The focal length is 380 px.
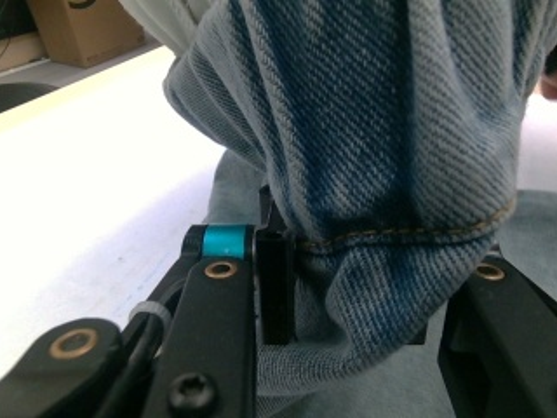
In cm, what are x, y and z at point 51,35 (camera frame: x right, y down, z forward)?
(-127.5, -97.6, 216.4)

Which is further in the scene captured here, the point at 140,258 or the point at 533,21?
the point at 140,258

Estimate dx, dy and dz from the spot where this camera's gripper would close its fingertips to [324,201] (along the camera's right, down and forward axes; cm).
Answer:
(-0.7, -0.8, -4.0)

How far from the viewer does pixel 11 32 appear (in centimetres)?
211.2

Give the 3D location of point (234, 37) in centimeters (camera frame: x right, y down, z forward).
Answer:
(-0.8, -3.1, 6.9)

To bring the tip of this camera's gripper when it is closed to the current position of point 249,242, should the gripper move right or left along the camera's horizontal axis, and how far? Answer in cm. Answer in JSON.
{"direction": "left", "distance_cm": 2.3}

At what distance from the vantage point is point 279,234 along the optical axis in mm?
84

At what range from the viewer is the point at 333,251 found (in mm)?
76

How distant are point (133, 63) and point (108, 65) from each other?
2.069 meters

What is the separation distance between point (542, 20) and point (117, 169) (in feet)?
0.840

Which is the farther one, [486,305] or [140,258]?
[140,258]

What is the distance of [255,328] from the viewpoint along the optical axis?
6.6cm

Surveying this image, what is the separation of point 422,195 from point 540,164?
0.273 m

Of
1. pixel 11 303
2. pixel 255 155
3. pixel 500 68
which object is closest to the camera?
pixel 500 68

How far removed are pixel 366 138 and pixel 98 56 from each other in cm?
259.0

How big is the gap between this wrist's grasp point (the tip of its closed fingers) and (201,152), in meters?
0.191

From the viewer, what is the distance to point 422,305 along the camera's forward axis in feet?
0.226

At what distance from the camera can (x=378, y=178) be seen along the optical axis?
6.7 centimetres

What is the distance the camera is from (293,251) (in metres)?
0.083

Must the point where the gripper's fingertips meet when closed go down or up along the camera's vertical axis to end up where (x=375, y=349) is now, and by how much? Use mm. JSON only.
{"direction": "down", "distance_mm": 21}

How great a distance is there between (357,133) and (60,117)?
1.097 feet

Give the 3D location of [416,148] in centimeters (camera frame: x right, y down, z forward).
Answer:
(2.3, -1.0, 6.2)

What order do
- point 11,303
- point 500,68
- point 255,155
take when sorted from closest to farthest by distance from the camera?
point 500,68 → point 255,155 → point 11,303

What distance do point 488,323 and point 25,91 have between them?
3.552ft

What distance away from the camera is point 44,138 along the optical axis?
0.300 meters

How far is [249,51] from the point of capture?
0.069 meters

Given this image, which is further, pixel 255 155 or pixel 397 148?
pixel 255 155
